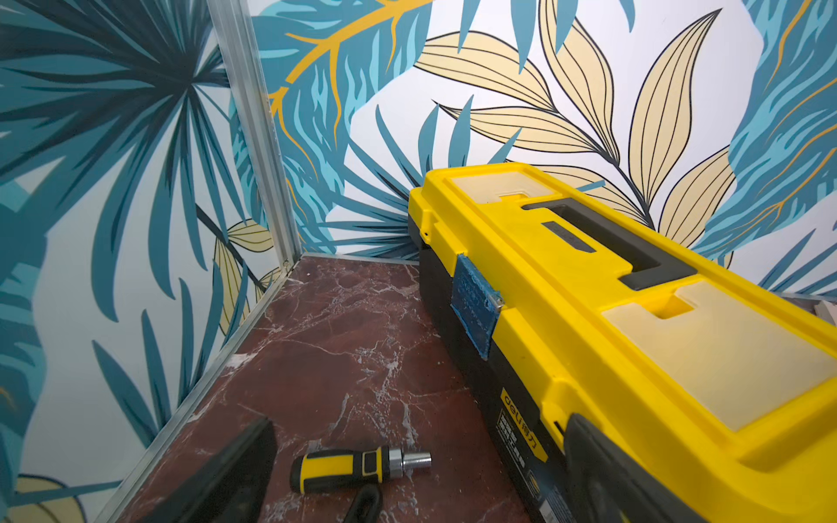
How far is the short yellow-and-black screwdriver at (360, 466) displaced vertically from the end effector's aim, in the end effector frame?
A: up by 16.5 cm
B: down by 16.5 cm
Answer: B
How far apart sideways are the gripper tips and the short yellow-and-black screwdriver at (360, 466), and in what direction?
A: right by 4.7 cm
B: left by 4.7 cm
Answer: B
How much further along its pointing direction must the tool tip go to reach the level of the short yellow-and-black screwdriver at (360, 466)?
A: 8.2 cm
B: 5.1 cm
C: 3.1 cm
D: 1.9 cm
Answer: A
